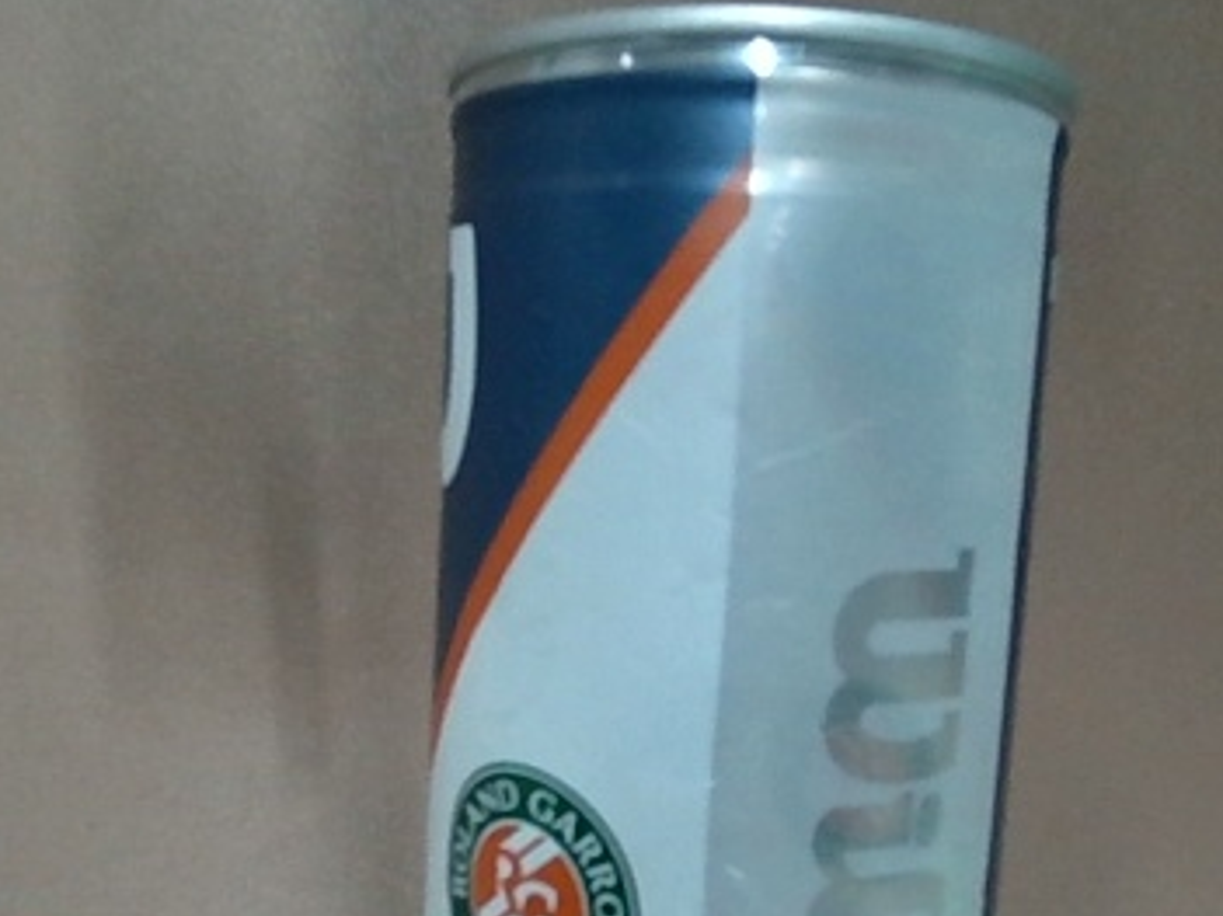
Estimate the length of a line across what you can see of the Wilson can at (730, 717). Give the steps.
Actual span: about 6.6 cm
Edges: (437, 708), (1011, 727)
Span in the image = sqrt((1011 - 437)^2 + (727 - 708)^2) = 574 px
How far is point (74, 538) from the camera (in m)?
0.206
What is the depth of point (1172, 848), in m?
0.222
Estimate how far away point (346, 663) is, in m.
0.211
